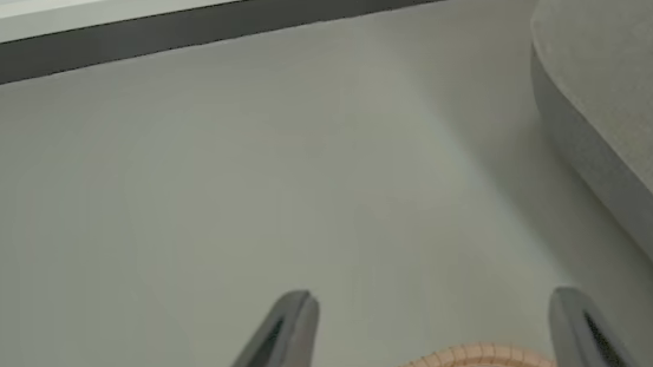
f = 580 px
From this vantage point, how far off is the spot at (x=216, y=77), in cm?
~59.4 cm
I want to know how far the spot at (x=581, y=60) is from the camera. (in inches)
~17.1 in
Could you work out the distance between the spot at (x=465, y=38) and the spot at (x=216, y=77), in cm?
~28.6 cm
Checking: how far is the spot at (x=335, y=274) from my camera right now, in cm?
~46.6 cm
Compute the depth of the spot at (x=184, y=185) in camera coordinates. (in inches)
~20.1 in
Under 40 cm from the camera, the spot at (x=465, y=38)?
nope
